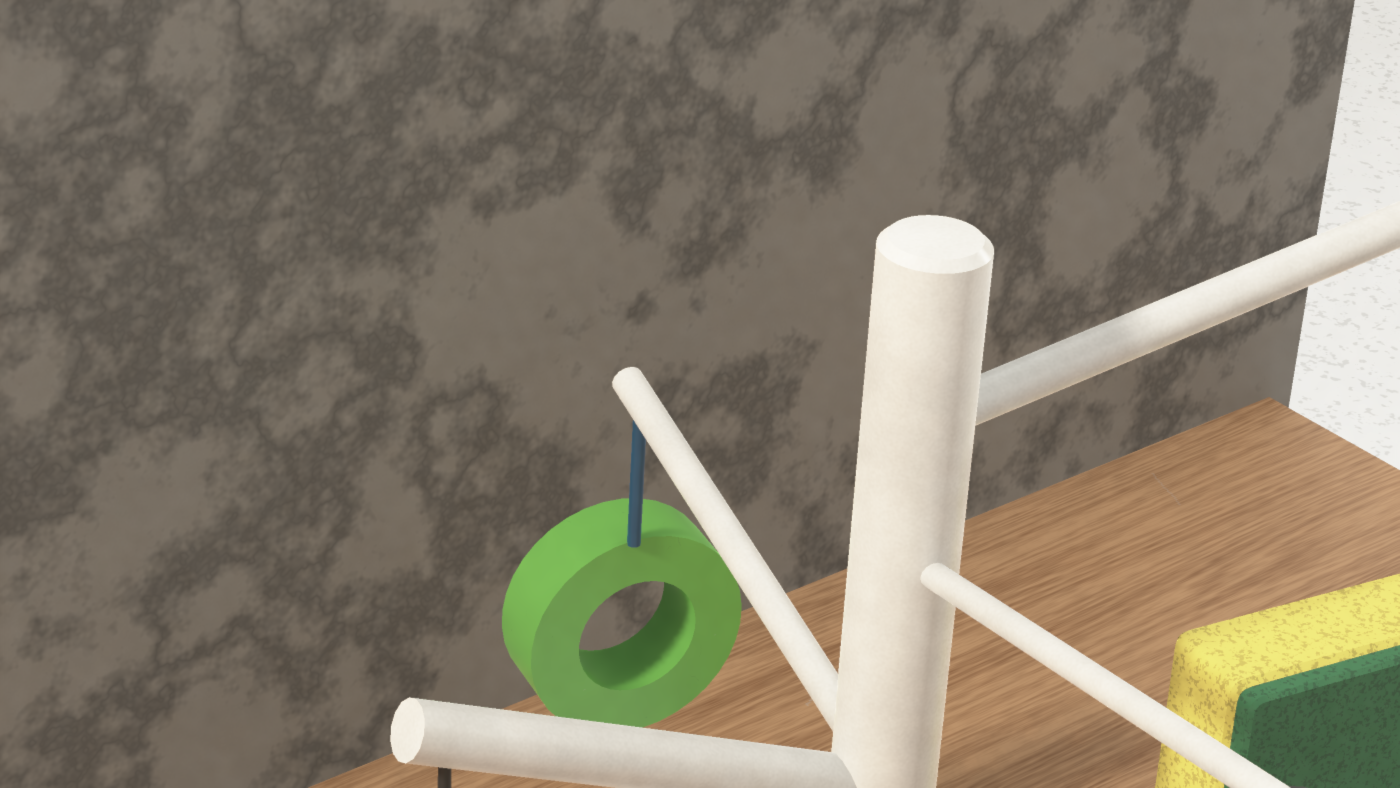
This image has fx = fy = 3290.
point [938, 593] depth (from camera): 26.1 in
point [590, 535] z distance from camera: 31.9 in
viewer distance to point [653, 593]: 39.4 in
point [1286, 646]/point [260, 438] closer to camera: point [1286, 646]
